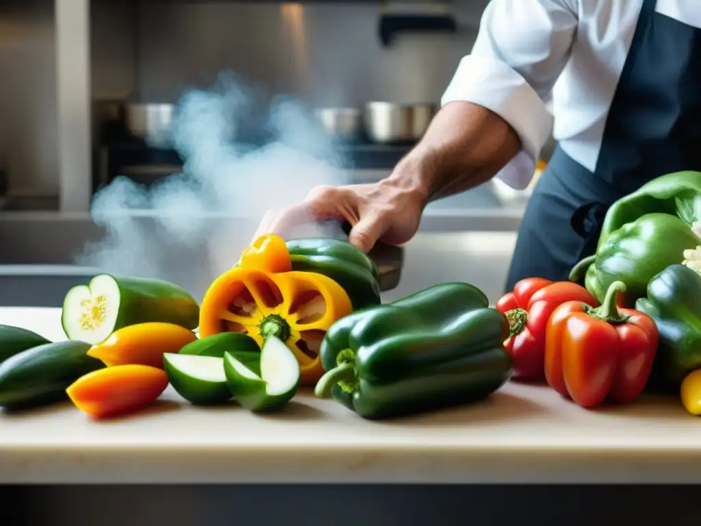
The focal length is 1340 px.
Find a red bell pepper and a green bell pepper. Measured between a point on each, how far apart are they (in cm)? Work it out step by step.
Red bell pepper: pixel (600, 351), depth ~ 99.2 cm
Green bell pepper: pixel (417, 353), depth ~ 97.1 cm
Offset in the image plane ~ 13.6 cm
Depth offset = 99.2 - 97.1 = 2.1 cm
Total distance = sqrt(offset in the image plane**2 + depth offset**2) = sqrt(13.6**2 + 2.1**2) = 13.8 cm
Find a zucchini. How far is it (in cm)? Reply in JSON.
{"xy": [124, 307], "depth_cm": 108.6}
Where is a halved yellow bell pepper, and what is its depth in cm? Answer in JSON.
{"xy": [275, 303], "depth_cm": 108.2}
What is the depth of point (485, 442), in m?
0.931
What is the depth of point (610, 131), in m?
1.585
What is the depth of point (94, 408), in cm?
96.1
